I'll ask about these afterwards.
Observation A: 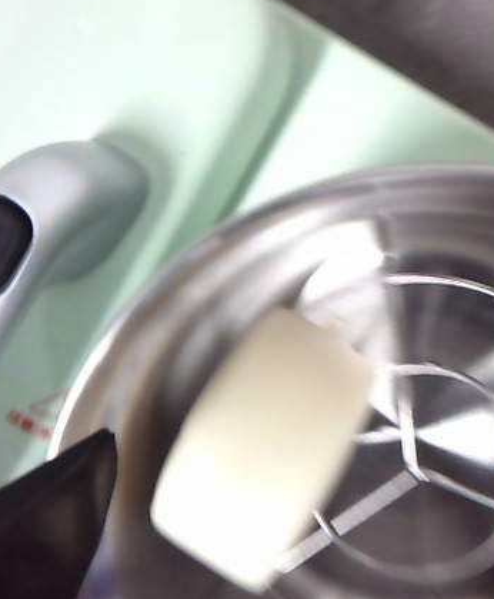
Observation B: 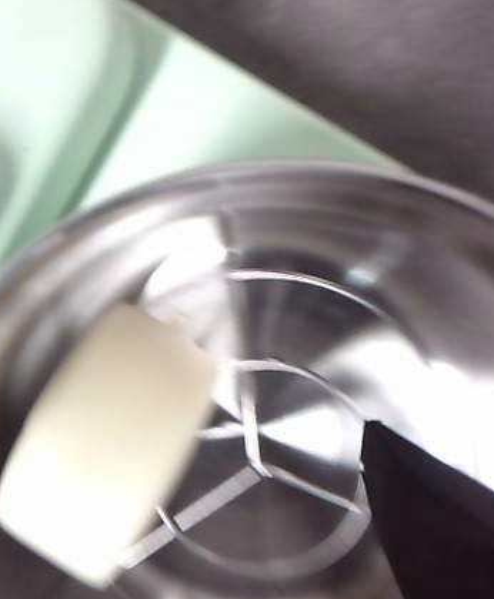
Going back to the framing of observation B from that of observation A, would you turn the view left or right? right
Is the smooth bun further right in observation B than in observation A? no
